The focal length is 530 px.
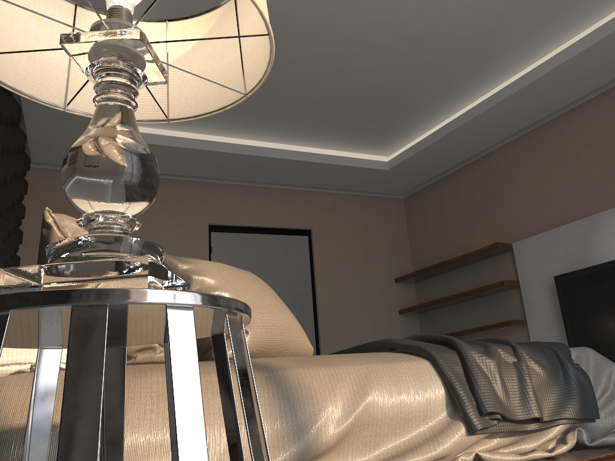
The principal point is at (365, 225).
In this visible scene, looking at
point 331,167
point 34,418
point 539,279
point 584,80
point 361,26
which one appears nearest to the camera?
point 34,418

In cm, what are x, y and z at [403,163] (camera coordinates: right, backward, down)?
(36, -495, -58)

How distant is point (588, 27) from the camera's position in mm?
3562

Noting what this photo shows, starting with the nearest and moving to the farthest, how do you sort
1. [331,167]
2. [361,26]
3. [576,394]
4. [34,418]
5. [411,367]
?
1. [34,418]
2. [411,367]
3. [576,394]
4. [361,26]
5. [331,167]

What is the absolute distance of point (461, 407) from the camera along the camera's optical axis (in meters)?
1.39

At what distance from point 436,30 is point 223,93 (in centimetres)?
274

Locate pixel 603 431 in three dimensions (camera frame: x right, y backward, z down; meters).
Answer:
(0.73, -1.63, 0.63)

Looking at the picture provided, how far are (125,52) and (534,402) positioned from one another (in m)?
1.33

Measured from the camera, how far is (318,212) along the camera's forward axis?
530cm

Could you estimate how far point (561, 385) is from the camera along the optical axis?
1617 mm

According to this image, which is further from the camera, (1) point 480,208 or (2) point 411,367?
(1) point 480,208

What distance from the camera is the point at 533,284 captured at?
4318 mm

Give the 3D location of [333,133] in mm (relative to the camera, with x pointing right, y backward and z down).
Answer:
(-279, -4629, -804)

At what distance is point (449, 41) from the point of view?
3555mm

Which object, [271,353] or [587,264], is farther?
[587,264]

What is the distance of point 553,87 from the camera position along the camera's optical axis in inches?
154

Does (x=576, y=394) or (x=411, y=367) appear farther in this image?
(x=576, y=394)

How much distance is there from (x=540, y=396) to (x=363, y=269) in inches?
150

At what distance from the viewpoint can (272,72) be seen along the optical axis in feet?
12.1

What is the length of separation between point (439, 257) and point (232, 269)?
12.1ft

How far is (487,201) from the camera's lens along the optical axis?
486 cm

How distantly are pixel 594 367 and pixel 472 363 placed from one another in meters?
0.52

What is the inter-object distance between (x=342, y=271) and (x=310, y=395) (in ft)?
12.9
